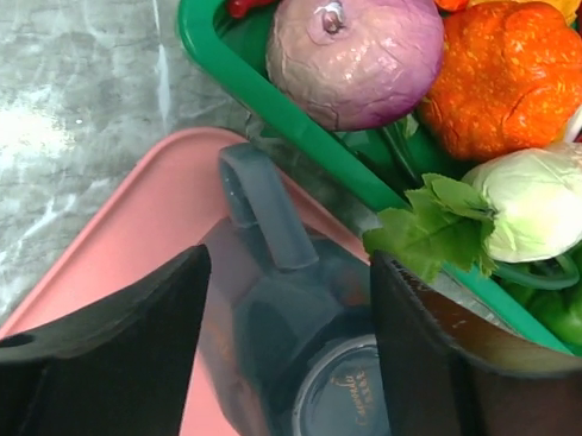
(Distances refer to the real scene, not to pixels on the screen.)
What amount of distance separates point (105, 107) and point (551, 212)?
7.70 inches

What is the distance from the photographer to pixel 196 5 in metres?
0.16

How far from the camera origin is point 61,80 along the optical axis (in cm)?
19.9

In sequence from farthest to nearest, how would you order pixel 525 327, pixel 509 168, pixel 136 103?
1. pixel 525 327
2. pixel 136 103
3. pixel 509 168

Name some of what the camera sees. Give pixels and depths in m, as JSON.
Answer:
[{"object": "green basket", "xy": [286, 119], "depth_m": 0.174}]

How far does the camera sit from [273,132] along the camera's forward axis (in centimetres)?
23.4

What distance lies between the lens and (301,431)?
13.4 centimetres

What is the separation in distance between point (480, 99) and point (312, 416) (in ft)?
0.52

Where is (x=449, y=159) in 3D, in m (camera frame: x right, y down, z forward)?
(0.093, -0.034, 0.268)

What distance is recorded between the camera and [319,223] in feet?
0.82

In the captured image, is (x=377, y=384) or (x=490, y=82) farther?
(x=490, y=82)

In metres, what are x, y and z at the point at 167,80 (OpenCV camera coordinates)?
(-0.057, -0.064, 0.214)

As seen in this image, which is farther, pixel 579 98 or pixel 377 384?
pixel 579 98

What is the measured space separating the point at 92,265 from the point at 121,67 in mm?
90

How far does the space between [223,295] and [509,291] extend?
0.17m

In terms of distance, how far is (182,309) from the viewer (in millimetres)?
121

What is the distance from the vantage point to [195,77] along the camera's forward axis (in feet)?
0.72

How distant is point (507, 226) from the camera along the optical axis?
0.613 feet
